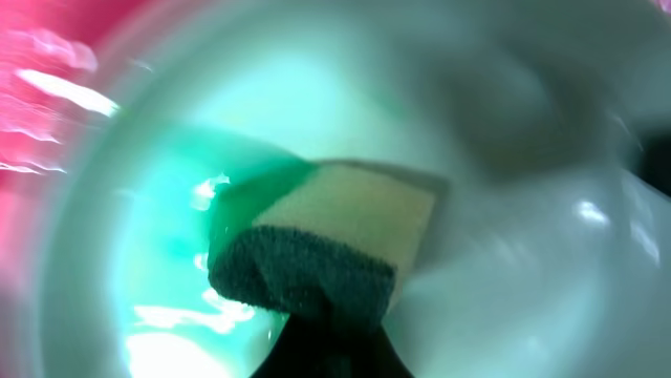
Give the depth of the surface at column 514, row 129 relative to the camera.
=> Roughly 94 millimeters
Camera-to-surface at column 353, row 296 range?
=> Roughly 84 millimeters
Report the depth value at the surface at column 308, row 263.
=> Roughly 85 millimeters
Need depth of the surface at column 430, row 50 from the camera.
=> Roughly 84 millimeters
